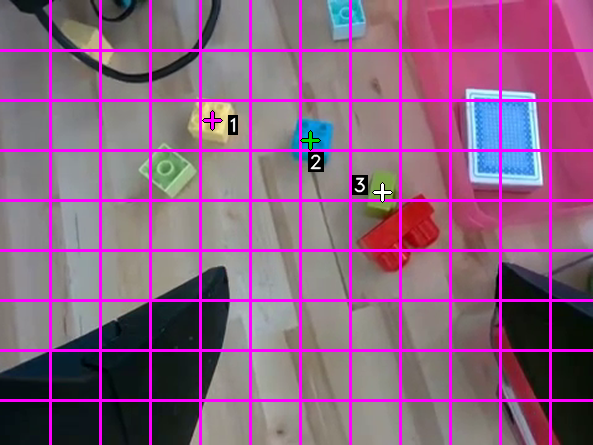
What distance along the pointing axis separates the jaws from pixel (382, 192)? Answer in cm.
22 centimetres.
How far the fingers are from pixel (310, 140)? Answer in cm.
26 centimetres.
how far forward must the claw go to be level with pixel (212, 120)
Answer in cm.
26 centimetres.
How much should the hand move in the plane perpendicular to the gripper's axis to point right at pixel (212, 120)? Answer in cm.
Left 12 centimetres / up 1 centimetre.
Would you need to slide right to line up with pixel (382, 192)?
Yes.
